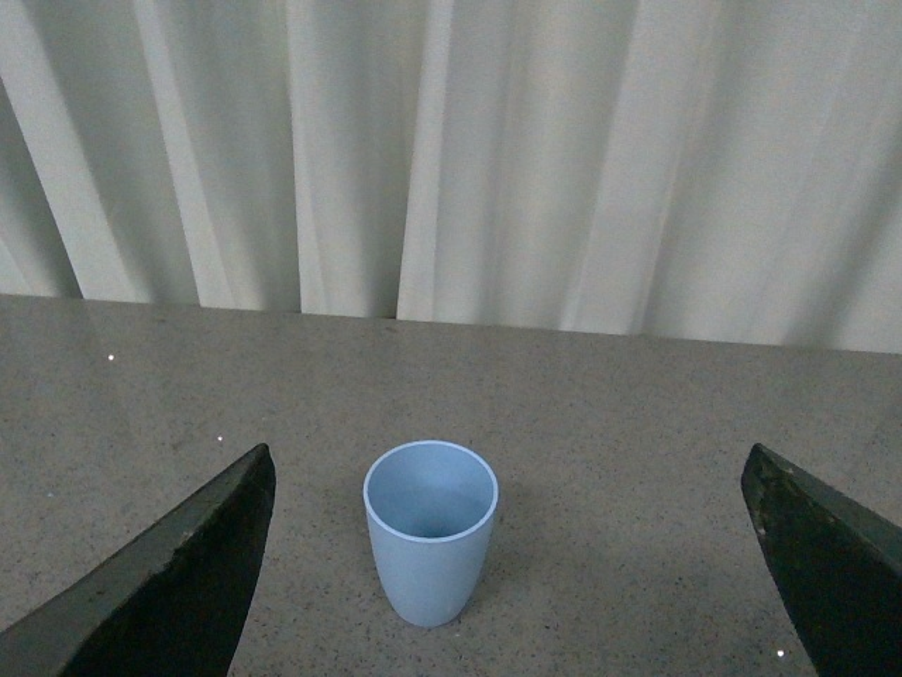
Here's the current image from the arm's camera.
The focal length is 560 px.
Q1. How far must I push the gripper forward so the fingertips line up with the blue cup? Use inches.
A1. 7.9 in.

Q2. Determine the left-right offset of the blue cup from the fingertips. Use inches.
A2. Left by 0.9 in.

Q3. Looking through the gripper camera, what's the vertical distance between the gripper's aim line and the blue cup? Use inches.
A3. Down by 8.0 in.

